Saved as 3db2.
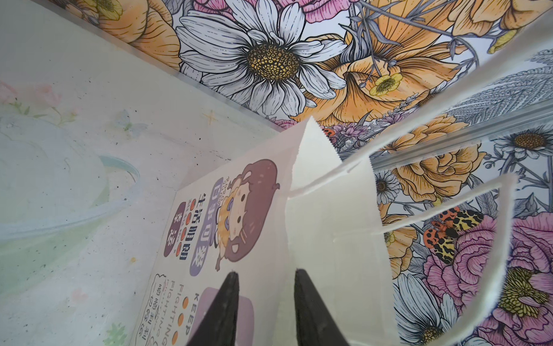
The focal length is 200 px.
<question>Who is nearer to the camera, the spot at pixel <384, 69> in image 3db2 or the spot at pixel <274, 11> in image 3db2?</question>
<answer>It's the spot at pixel <274, 11> in image 3db2.</answer>
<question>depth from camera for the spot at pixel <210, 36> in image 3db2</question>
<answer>Close to 37.5 centimeters.</answer>
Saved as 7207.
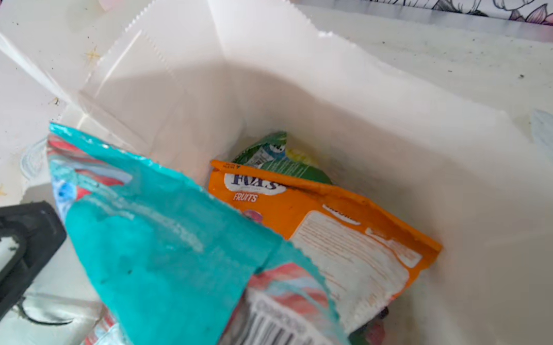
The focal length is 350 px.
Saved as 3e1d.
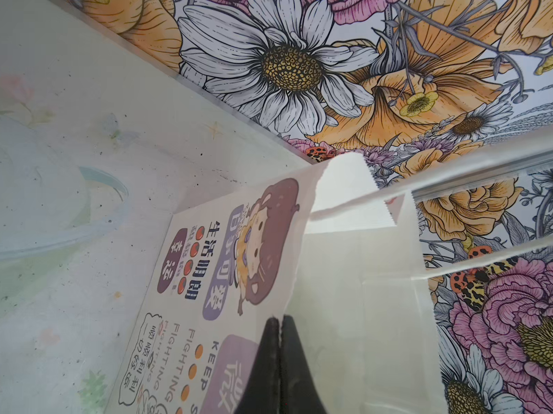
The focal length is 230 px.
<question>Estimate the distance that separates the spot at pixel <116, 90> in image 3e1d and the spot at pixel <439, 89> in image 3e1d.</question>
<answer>About 52.6 centimeters.</answer>
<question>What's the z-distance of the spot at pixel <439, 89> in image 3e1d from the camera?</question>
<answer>I'd estimate 41.3 centimeters.</answer>
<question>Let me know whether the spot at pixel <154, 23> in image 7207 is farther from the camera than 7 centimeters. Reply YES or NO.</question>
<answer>YES.</answer>
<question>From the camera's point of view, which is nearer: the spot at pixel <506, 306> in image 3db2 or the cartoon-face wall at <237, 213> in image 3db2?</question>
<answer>The cartoon-face wall at <237, 213> in image 3db2 is closer to the camera.</answer>
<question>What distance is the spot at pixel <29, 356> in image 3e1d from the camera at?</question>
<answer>Its depth is about 21.6 centimeters.</answer>
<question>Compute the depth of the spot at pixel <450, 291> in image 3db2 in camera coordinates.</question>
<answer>Around 57.4 centimeters.</answer>
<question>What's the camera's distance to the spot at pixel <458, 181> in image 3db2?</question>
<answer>Looks like 61.2 centimeters.</answer>
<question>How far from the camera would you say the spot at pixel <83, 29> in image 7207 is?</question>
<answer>The spot at pixel <83, 29> in image 7207 sits about 47.9 centimeters away.</answer>
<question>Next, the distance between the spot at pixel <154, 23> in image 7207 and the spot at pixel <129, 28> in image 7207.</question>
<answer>Straight line: 1.0 centimeters.</answer>
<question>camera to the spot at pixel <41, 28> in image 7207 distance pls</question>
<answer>Close to 48.5 centimeters.</answer>
